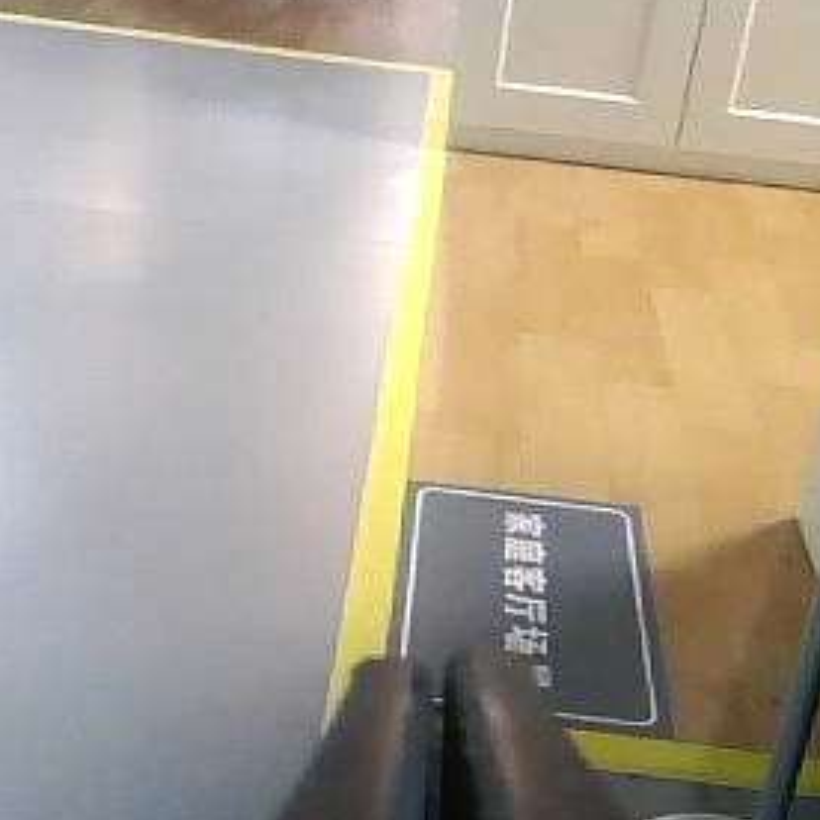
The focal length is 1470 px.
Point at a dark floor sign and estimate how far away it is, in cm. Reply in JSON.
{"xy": [530, 574], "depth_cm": 174.8}
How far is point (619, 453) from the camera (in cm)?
202.8
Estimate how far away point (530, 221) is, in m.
2.793
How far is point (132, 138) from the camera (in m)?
3.002
